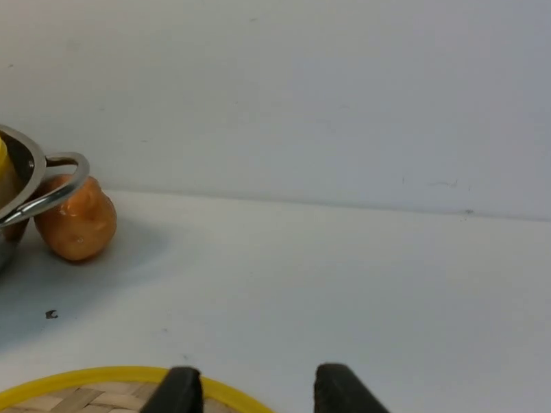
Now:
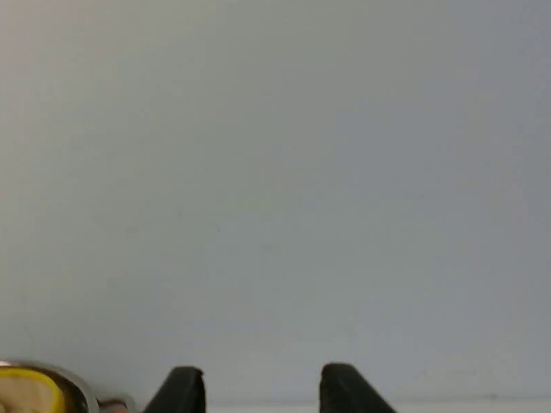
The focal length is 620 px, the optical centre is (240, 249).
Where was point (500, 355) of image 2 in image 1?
[486, 167]
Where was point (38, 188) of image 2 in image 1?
out of view
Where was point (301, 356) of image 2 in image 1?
[275, 148]
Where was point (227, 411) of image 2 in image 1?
[188, 201]
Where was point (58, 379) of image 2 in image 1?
[5, 136]
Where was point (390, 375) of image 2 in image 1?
[366, 179]
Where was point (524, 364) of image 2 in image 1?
[509, 180]
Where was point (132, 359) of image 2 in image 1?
[88, 133]
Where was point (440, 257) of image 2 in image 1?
[445, 46]
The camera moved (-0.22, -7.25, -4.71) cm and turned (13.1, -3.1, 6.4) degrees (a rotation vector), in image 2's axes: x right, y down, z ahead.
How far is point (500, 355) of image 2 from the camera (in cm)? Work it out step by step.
Match in image 1: (486, 167)
Lens distortion: small
With the camera's turn undone = (486, 167) rotated by (-13.1, 3.1, -6.4) degrees = (520, 280)
Shift in y = 280 - 355 = -75 px
Pixels from centre = 280 - 249 = 31 px
Depth = (focal length · move down - pixels from centre · move ahead) / shift = (620 · (-7.25) - 31 · (-4.71)) / (-75) = (-4495 - (-146.01)) / (-75) = -4348.99 / (-75) = 58.0 cm
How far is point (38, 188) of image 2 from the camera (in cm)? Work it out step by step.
Match in image 1: out of view, so can't triangulate
Depth ≈ 58.3 cm
